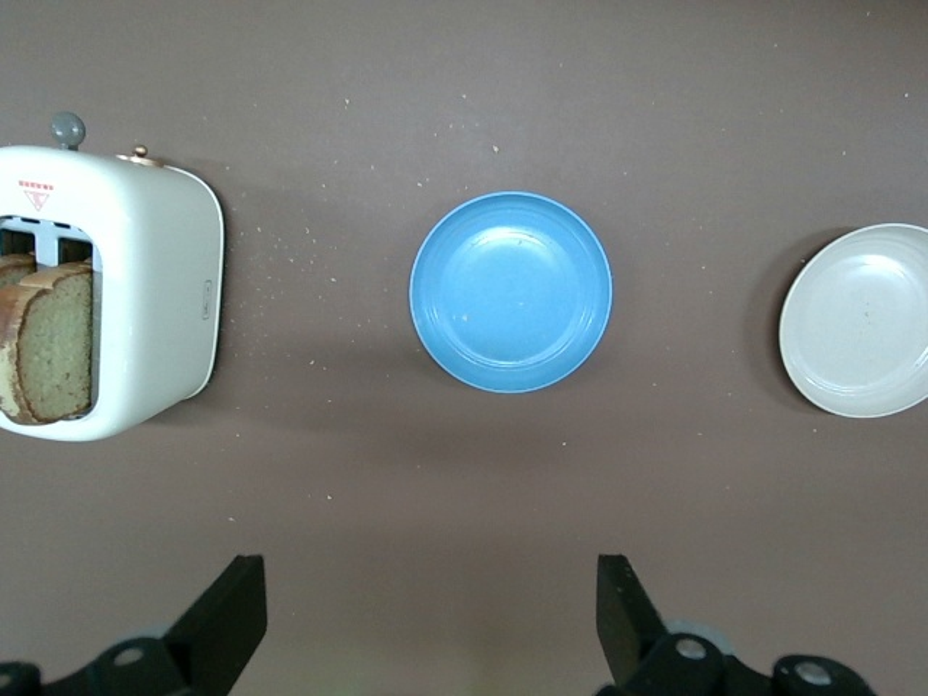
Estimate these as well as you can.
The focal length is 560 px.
The toaster would fall on which page of a book spread, left or right, if the image is printed as-is?
left
Relative to the toaster, is the camera's pointing error a leftward one?
no
